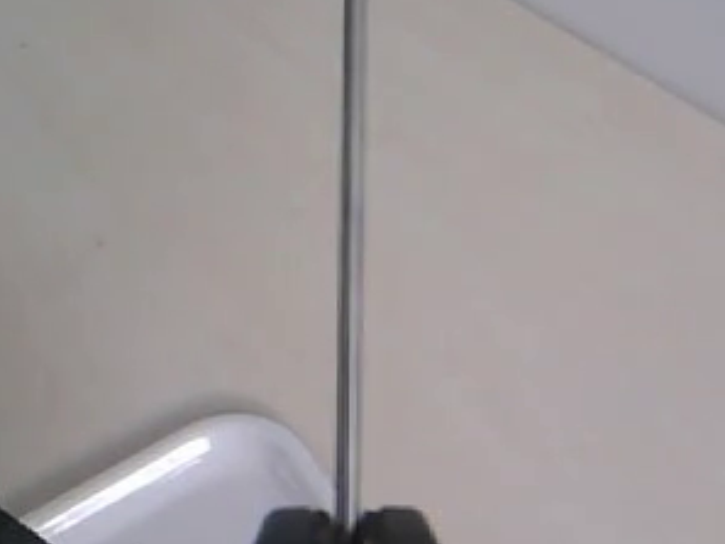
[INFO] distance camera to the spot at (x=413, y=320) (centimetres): 45.1
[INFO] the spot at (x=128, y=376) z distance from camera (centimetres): 45.5
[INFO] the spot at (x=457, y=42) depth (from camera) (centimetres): 57.5
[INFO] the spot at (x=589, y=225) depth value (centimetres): 47.1
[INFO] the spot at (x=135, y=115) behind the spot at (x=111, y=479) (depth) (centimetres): 17.0
